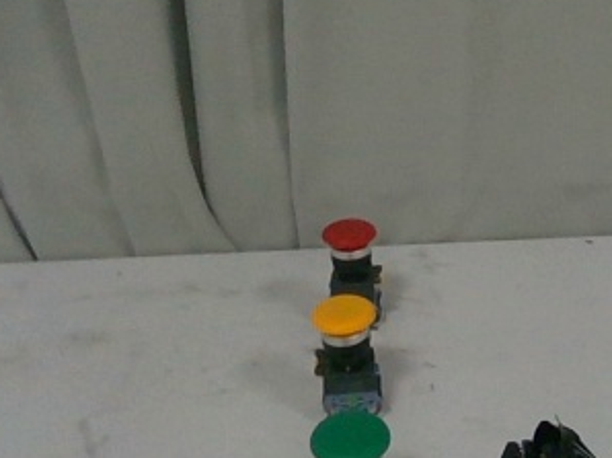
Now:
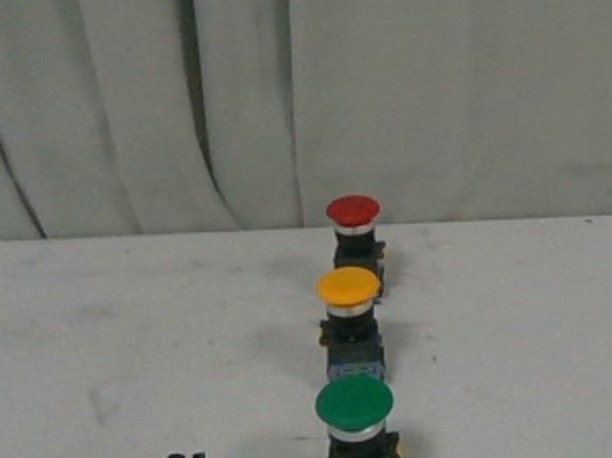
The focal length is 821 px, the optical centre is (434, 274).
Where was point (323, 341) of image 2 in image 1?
[319, 371]
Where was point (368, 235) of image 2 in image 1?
[365, 259]
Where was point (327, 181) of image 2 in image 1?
[323, 202]
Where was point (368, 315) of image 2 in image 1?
[365, 344]
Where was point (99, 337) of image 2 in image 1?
[90, 364]
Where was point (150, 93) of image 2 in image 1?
[143, 114]
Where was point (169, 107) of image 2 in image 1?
[162, 128]
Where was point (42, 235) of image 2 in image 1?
[33, 257]
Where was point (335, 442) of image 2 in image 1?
out of view
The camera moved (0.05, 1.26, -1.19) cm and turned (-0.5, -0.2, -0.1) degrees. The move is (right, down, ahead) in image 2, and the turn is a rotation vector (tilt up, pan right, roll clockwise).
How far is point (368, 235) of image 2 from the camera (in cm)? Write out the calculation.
Same point in image 1: (365, 259)
Lens distortion: small
With the camera's turn undone = (365, 259) rotated by (0.5, 0.2, 0.1) degrees = (368, 252)
Disparity in y = 252 - 235 = 17 px
Pixels from centre = 252 - 274 = -22 px
Depth = (focal length * move down - pixels from centre * move ahead) / disparity = (821 * 1.26 - (-22) * (-1.19)) / 17 = (1034.46 - 26.18) / 17 = 1008.28 / 17 = 59.3 cm
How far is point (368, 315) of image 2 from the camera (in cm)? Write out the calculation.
Same point in image 1: (365, 344)
Lens distortion: small
With the camera's turn undone = (365, 344) rotated by (0.5, 0.2, 0.1) degrees = (368, 337)
Disparity in y = 337 - 315 = 22 px
Pixels from centre = 337 - 274 = 63 px
Depth = (focal length * move down - pixels from centre * move ahead) / disparity = (821 * 1.26 - 63 * (-1.19)) / 22 = (1034.46 - (-74.97)) / 22 = 1109.43 / 22 = 50.4 cm
